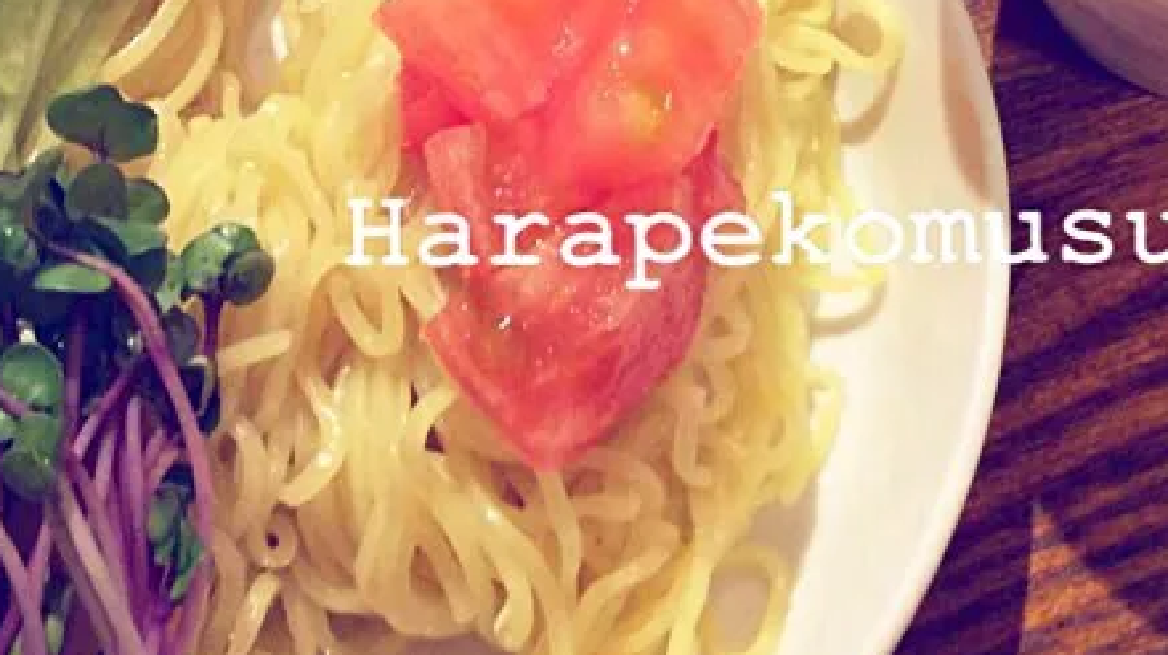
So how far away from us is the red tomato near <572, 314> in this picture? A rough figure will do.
About 0.31 meters

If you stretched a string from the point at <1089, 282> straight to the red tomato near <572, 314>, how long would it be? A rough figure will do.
About 0.07 meters

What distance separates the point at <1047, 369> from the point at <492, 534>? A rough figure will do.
About 0.08 meters

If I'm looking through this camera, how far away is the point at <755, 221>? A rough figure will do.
About 0.33 meters

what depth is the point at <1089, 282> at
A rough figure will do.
About 0.34 meters

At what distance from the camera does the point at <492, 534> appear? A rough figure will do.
About 0.32 meters

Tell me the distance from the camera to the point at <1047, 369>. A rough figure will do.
About 0.33 meters

